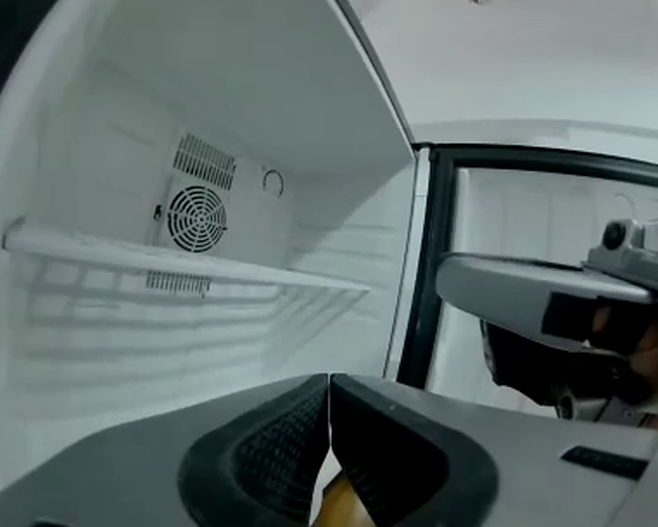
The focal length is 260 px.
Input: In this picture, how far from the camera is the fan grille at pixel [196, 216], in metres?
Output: It's roughly 0.322 m from the lens.
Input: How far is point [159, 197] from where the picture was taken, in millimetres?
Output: Maybe 273 mm.
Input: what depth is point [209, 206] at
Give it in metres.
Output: Estimated at 0.338 m.
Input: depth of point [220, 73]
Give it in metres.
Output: I'd estimate 0.243 m.
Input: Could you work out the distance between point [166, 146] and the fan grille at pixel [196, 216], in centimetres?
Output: About 9.8 cm apart.
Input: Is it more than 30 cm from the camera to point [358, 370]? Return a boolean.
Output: True
